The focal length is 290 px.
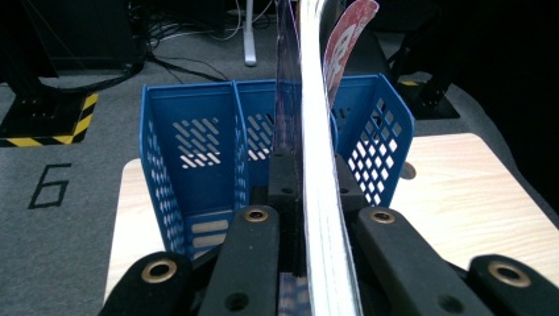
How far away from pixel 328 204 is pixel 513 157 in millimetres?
1828

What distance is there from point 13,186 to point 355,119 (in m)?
1.378

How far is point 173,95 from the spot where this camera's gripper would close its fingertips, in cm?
21.4

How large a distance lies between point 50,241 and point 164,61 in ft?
3.894

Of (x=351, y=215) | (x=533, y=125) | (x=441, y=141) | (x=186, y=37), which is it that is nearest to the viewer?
(x=351, y=215)

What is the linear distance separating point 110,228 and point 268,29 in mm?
1768

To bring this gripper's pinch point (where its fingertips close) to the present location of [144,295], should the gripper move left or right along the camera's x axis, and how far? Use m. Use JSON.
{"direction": "left", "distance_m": 0.035}

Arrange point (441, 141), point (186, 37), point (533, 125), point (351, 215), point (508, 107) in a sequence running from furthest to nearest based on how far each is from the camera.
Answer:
point (186, 37) > point (508, 107) > point (533, 125) > point (441, 141) > point (351, 215)

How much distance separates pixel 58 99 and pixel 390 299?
5.810ft

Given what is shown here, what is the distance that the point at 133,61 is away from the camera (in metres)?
1.554

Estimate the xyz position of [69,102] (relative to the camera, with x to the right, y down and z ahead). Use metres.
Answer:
(-1.034, -0.277, 1.397)

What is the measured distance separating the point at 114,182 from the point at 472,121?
1.927 m

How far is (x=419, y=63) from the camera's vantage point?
174.4 centimetres

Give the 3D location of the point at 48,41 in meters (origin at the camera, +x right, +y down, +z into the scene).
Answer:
(-1.149, -0.581, 1.411)

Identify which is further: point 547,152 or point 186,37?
point 186,37

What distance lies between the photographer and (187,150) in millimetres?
350

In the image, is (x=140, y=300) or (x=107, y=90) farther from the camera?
(x=107, y=90)

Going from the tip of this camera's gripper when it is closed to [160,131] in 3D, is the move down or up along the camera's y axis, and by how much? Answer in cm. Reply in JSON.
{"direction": "up", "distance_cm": 3.7}

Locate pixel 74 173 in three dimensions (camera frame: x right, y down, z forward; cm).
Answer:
(-85.8, 6.3, 118.9)

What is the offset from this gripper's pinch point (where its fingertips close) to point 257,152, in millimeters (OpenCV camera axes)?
(-38, -16, 271)

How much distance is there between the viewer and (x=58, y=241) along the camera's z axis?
101.1 centimetres

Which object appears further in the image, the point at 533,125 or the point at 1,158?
the point at 533,125

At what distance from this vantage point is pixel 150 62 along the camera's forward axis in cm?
171.3

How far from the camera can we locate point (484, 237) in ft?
1.712

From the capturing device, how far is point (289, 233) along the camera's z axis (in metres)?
0.082

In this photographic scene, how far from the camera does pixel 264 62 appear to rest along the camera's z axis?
190.6 centimetres

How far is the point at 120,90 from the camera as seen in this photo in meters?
1.530
